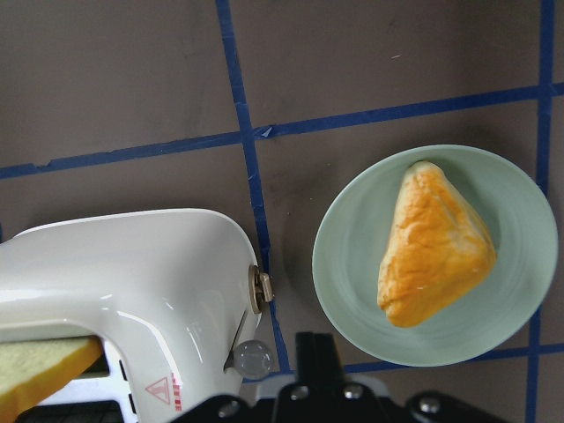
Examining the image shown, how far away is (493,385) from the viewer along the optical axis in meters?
0.398

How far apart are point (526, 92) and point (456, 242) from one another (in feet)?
0.430

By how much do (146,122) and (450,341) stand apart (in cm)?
32.9

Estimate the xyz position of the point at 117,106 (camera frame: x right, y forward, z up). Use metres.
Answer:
(-0.141, 0.339, 0.085)

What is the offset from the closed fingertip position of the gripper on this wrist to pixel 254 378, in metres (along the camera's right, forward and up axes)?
(-0.030, 0.071, -0.036)

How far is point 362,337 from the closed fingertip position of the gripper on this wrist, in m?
0.220

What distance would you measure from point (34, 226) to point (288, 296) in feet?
0.800

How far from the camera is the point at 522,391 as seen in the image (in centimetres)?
39.8

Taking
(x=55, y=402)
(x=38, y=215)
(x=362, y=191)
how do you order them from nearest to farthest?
(x=55, y=402) → (x=362, y=191) → (x=38, y=215)

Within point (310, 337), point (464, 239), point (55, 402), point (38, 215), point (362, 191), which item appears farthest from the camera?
point (38, 215)

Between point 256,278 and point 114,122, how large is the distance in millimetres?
178

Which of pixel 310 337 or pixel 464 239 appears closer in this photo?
pixel 310 337

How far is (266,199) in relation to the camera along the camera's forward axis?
1.165 ft

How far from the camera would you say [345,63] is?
31.9 centimetres

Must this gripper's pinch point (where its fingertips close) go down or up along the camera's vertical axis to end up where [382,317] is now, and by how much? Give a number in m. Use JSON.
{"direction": "down", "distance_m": 0.040}

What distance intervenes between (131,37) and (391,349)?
1.130 ft

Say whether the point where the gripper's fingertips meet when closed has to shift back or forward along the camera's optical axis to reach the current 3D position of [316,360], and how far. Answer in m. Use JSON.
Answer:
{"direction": "back", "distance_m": 0.026}

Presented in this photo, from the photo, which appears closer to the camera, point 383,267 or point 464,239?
point 464,239

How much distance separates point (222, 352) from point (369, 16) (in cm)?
26.0

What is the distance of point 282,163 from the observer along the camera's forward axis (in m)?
0.345

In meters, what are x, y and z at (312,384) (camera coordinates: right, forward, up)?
(0.007, 0.118, -0.051)

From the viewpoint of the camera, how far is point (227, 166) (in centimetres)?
34.8

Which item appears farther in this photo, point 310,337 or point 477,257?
point 477,257

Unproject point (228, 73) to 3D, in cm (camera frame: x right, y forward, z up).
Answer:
(-4.7, 32.6, 10.8)

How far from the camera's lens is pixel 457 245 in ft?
1.009

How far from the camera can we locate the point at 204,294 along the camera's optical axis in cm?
23.6

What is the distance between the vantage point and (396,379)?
0.400 m
